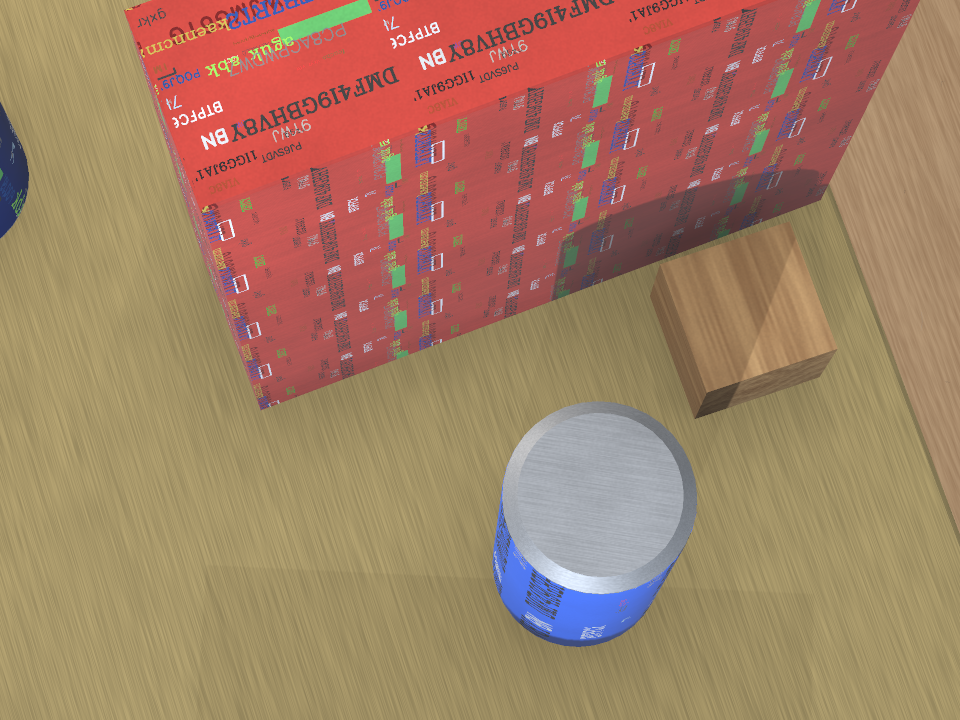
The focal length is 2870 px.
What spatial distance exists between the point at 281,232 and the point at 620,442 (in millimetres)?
118

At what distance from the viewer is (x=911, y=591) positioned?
907 millimetres

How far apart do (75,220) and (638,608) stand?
230mm

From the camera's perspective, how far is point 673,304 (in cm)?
88.4

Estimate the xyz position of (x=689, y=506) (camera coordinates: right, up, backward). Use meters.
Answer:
(0.057, -0.040, -0.777)

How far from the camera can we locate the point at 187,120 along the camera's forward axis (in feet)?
2.24

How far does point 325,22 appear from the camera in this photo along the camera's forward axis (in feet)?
2.26

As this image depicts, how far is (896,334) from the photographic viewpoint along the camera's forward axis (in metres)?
1.79

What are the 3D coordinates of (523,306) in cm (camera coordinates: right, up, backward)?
(1.4, 1.7, -91.5)

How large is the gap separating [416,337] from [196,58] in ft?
0.75

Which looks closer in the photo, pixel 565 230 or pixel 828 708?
pixel 565 230

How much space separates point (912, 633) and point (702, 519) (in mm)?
75

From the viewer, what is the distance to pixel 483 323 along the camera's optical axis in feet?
3.01

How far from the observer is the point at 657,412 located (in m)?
0.92

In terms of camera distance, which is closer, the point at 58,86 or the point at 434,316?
the point at 434,316

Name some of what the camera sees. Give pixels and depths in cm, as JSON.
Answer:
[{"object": "can", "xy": [591, 522], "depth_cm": 77.4}, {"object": "box", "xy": [483, 151], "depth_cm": 72.2}]

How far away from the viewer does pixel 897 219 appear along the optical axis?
180.2cm
